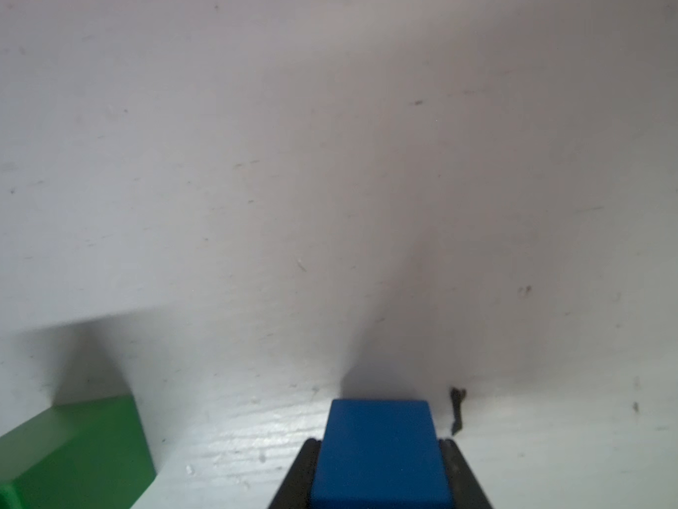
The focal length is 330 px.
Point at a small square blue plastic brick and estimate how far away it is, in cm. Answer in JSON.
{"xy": [382, 507], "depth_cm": 6.8}
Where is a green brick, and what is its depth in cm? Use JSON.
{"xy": [26, 505], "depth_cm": 8.3}
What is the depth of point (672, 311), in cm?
10.5
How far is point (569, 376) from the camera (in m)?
0.11
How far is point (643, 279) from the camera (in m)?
0.10
